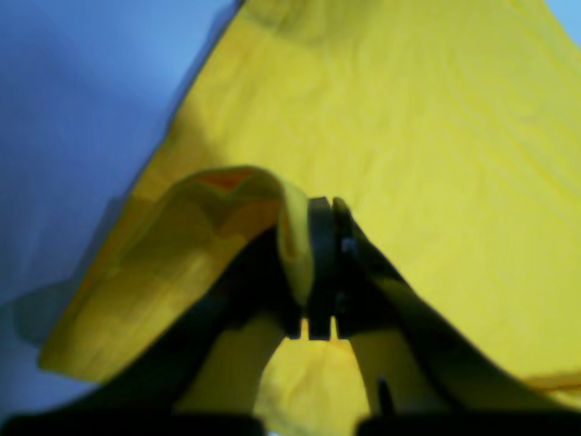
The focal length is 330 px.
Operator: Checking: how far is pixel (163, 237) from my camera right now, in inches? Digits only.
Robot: 5
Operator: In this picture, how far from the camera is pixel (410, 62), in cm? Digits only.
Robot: 21
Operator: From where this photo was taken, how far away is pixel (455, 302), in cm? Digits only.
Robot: 21
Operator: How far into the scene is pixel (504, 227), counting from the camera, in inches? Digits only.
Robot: 9
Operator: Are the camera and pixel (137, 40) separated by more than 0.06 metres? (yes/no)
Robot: yes
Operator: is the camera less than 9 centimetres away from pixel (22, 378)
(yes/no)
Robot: no
